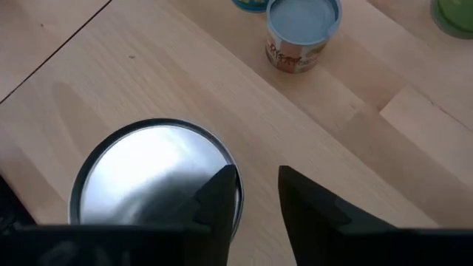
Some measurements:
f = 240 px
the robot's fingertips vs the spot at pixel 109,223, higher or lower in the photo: Higher.
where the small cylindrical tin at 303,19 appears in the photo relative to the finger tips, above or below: Above.
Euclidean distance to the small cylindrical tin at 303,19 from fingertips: 162 millimeters.
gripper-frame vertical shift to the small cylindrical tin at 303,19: 75 millimeters up.
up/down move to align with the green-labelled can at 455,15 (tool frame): 82 millimeters up.
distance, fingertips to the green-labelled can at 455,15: 281 millimeters.
